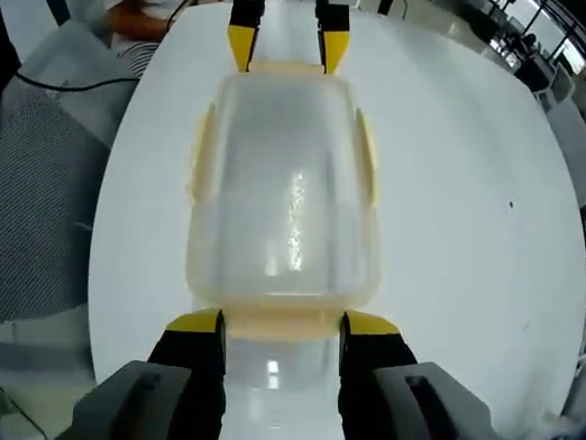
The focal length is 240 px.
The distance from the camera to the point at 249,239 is 179 mm.
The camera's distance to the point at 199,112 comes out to 251 mm.
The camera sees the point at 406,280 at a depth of 220 mm.
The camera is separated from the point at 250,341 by 191 mm.
